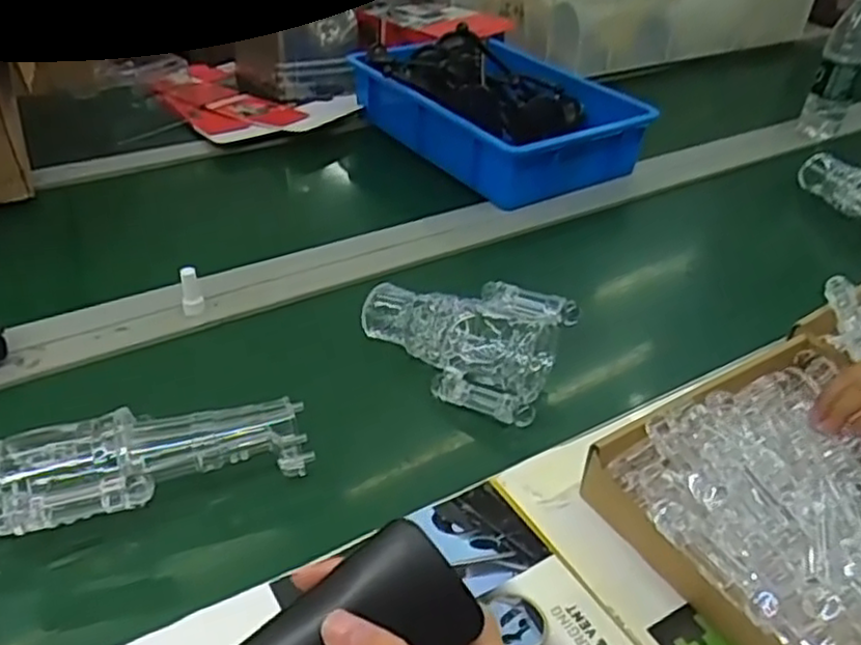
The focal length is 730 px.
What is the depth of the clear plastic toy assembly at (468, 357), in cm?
67.6
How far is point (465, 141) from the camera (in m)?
1.03
